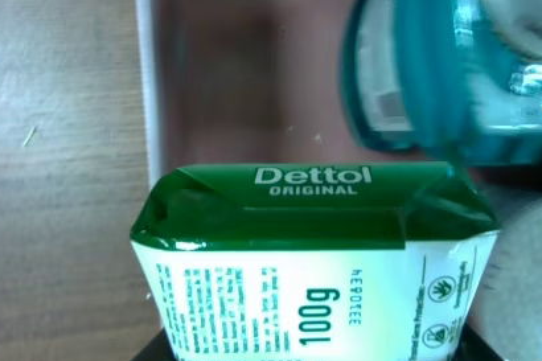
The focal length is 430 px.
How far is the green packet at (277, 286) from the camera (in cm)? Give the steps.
Physical size ≈ 4.9 cm
Opposite edges: (151, 286), (476, 286)
Size in the image = 476 - 151 = 325 px
Depth = focal length · physical size / size in the image = 430 · 4.9 / 325 = 6.5 cm
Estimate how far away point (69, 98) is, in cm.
20.8
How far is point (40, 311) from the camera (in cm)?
21.6
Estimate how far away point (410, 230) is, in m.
0.06
